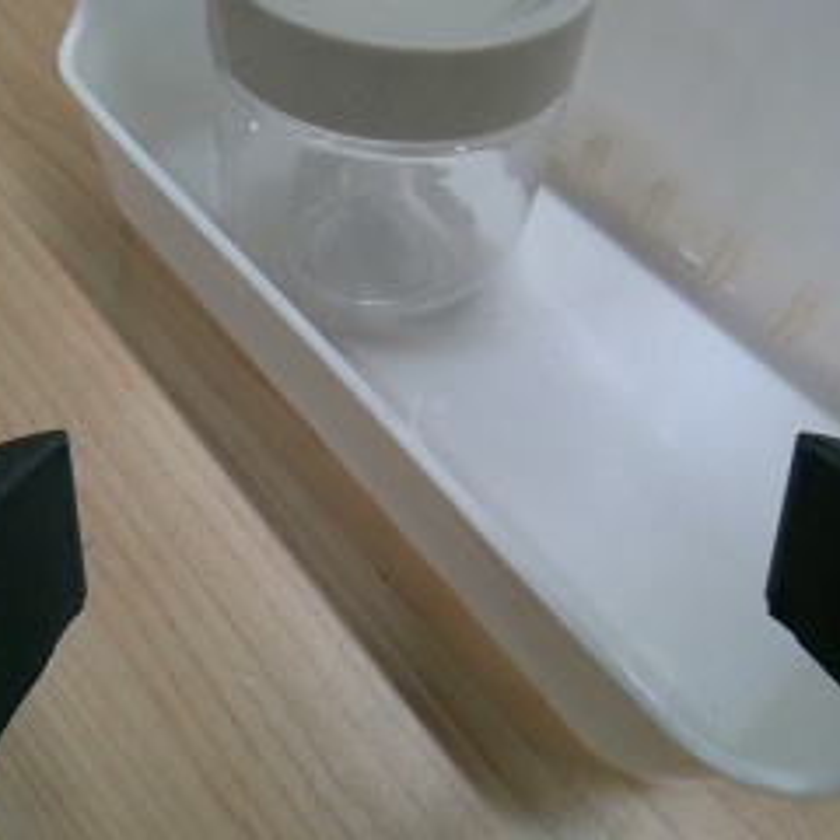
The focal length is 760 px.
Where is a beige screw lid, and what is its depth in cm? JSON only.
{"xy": [414, 71], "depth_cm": 13.0}
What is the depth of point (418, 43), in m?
0.128
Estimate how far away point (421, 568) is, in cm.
17.4
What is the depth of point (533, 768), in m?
0.154
